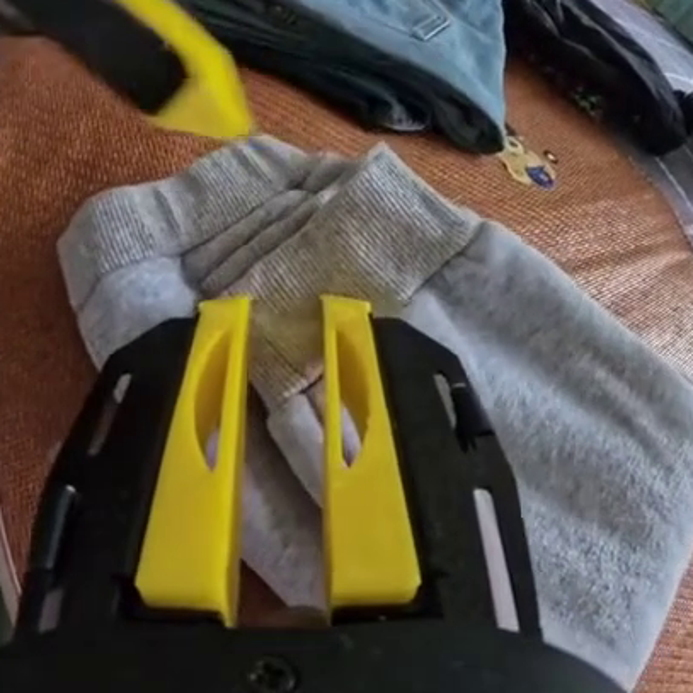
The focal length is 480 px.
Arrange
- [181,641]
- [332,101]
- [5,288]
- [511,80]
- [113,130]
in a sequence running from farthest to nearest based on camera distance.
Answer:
[511,80] → [332,101] → [113,130] → [5,288] → [181,641]

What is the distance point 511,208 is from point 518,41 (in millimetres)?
389

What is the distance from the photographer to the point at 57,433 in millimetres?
253

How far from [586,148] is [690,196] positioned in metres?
0.270

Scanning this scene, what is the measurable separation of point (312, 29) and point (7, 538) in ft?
1.597

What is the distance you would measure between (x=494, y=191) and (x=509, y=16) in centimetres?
38.8

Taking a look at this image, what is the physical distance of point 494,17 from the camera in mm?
565

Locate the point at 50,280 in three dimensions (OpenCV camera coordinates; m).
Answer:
(-0.201, -0.043, 0.282)

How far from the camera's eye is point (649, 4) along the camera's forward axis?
1.625 m

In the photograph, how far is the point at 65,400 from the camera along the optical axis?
0.260 meters

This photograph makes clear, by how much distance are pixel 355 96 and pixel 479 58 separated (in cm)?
21.6

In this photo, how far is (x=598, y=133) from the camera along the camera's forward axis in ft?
2.144

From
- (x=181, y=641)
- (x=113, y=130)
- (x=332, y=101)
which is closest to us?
(x=181, y=641)

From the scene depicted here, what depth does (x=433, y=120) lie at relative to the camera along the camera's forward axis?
0.476 meters

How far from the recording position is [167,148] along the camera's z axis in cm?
34.4

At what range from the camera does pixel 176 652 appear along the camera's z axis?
4.8 cm

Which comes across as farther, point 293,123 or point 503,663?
point 293,123

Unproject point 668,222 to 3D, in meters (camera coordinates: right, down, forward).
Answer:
(0.492, -0.177, 0.618)

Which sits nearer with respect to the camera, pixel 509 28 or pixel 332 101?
pixel 332 101

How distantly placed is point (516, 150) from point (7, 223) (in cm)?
55.2

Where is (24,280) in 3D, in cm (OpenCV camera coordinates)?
(-21.9, -4.3, 27.7)

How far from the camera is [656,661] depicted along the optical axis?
12.37 inches

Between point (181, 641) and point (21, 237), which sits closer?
point (181, 641)
